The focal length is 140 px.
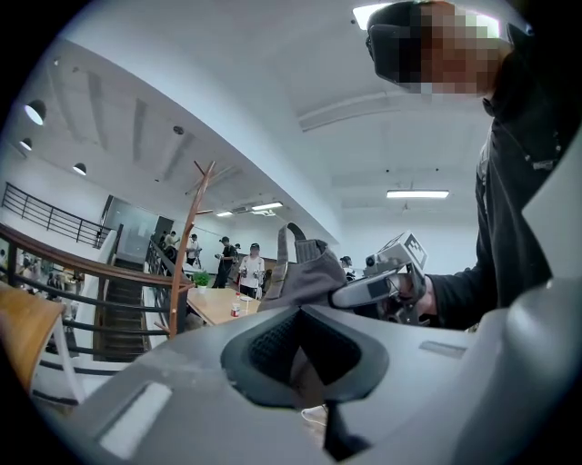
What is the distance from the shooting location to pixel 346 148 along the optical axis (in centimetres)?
216.8

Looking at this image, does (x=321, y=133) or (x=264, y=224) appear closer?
(x=321, y=133)

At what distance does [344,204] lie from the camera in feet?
12.239

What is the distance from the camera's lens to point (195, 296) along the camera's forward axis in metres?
1.177

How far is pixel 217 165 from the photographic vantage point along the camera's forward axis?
3.208m

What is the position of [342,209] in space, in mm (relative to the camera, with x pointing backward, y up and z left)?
(-3832, 737, -1424)

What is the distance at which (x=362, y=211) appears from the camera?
12.445ft

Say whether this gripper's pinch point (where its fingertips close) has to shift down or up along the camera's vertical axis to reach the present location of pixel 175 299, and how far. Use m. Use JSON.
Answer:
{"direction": "down", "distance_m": 0.229}

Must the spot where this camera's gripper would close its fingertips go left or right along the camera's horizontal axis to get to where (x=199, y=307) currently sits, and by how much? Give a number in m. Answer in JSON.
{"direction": "left", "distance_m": 0.806}

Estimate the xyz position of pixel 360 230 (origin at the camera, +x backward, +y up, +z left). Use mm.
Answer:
(-3711, 126, -1926)

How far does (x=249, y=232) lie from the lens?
5.956m

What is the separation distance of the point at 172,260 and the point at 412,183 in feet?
14.069

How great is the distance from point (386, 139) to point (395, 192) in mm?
928

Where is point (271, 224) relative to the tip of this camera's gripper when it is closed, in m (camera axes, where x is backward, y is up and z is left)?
(-5.415, 0.454, 0.901)

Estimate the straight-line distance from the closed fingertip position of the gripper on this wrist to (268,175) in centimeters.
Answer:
147.1

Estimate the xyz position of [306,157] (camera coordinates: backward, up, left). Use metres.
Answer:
(-2.103, 1.286, -0.225)

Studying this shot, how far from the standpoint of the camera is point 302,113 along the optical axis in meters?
1.686

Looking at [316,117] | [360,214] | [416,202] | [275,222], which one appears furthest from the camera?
[275,222]

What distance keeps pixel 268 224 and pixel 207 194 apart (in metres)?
2.765

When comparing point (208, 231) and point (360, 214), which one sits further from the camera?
point (208, 231)

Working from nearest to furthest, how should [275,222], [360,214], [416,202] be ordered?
1. [416,202]
2. [360,214]
3. [275,222]

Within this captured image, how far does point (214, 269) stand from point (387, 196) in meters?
7.172

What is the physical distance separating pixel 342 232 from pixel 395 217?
1.573 m

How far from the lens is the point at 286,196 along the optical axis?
1.757 m

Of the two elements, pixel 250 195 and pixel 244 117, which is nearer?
pixel 244 117

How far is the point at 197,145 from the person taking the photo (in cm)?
251.4

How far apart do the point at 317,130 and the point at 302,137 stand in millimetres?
305
